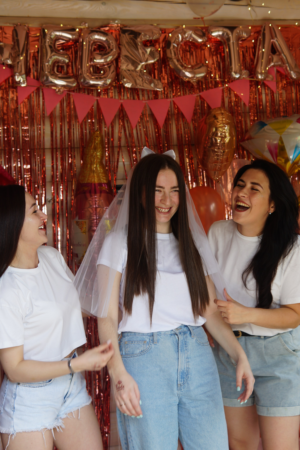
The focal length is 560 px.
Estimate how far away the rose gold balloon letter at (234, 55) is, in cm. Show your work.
Opposite edges: (233, 26), (233, 78)
Actual size ~ 30.1 cm
Size in the image = 78 - 26 = 52 px
Distance = focal length * actual size / size in the image = 560 * 30.1 / 52 = 324.2 cm
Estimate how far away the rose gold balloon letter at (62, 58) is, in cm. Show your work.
Opposite edges: (60, 26), (57, 88)
Actual size ~ 34.2 cm
Size in the image = sqrt((60 - 57)**2 + (88 - 26)**2) = 62 px
Distance = focal length * actual size / size in the image = 560 * 34.2 / 62 = 308.9 cm
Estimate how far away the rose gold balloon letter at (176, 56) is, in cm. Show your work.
Opposite edges: (186, 26), (186, 80)
Actual size ~ 30.7 cm
Size in the image = 80 - 26 = 54 px
Distance = focal length * actual size / size in the image = 560 * 30.7 / 54 = 318.4 cm
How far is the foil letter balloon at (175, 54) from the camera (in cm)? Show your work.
Opposite edges: (186, 26), (186, 80)
Actual size ~ 30.7 cm
Size in the image = 80 - 26 = 54 px
Distance = focal length * actual size / size in the image = 560 * 30.7 / 54 = 318.4 cm
